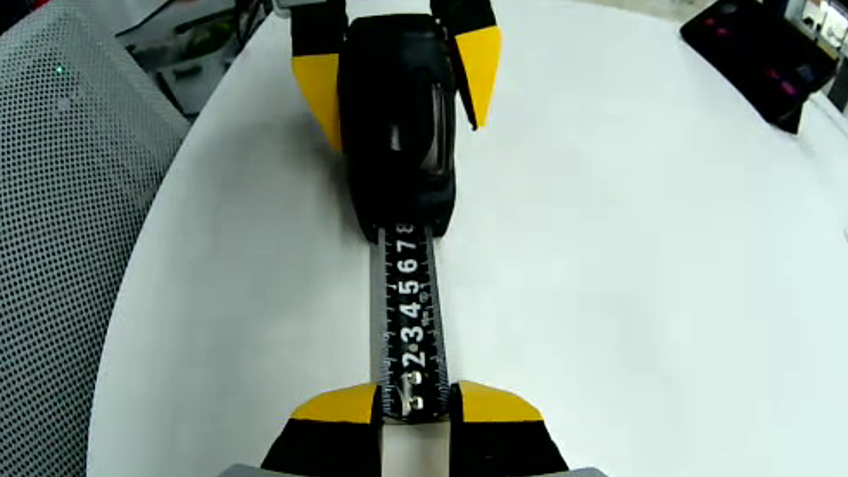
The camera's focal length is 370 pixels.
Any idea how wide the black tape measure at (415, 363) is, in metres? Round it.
Around 0.02 m across.
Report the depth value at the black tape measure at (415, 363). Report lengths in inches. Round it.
5 in.
